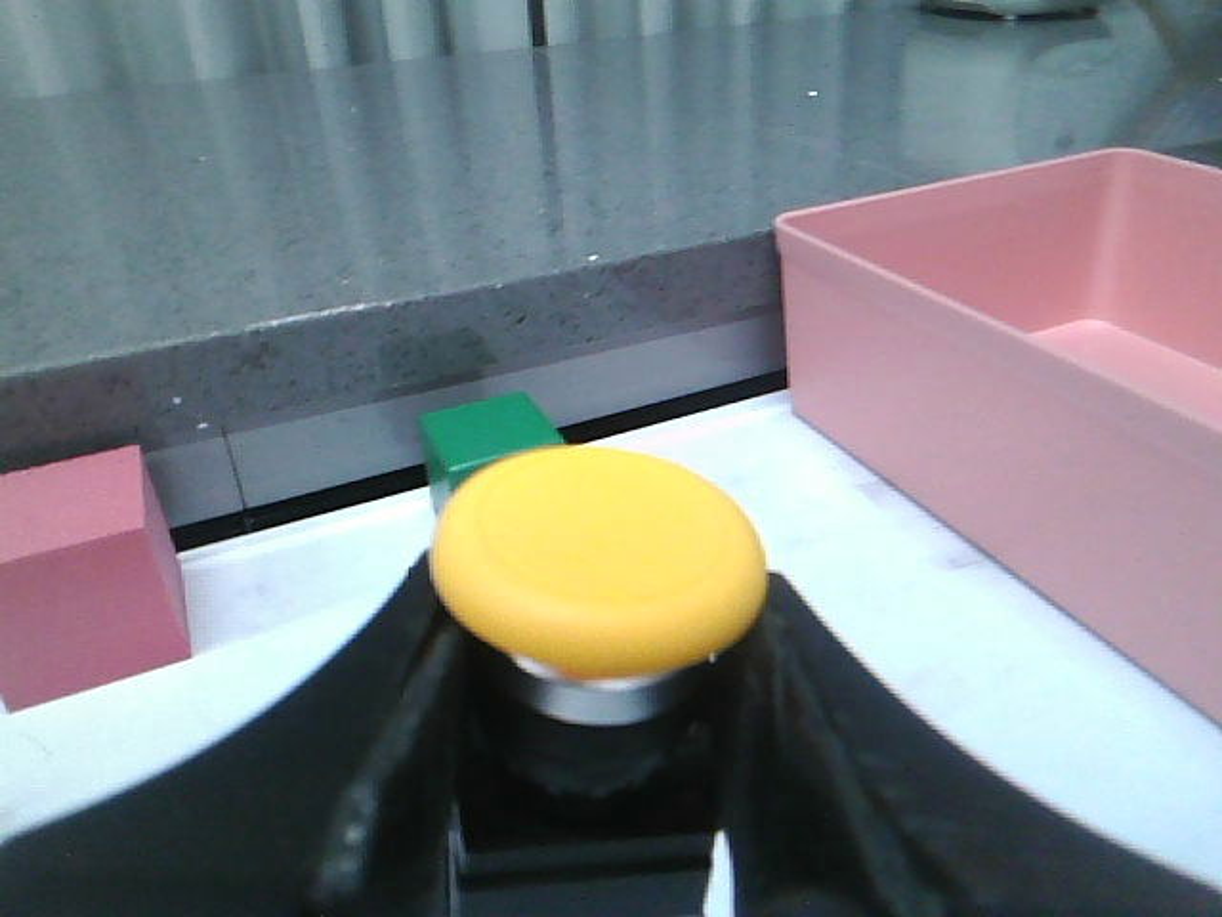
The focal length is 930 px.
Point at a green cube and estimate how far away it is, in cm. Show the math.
Pixel: (472, 434)
Edge pixels: (426, 465), (534, 404)
Size in the image = sqrt((534 - 426)**2 + (465 - 404)**2) = 124 px
Physical size ~ 5.2 cm
Distance from the camera = focal length * physical size / size in the image = 930 * 5.2 / 124 = 39.0 cm
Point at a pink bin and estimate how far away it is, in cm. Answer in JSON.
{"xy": [1003, 335], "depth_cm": 32.4}
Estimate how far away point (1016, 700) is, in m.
0.310
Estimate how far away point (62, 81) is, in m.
0.849
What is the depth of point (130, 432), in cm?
36.9
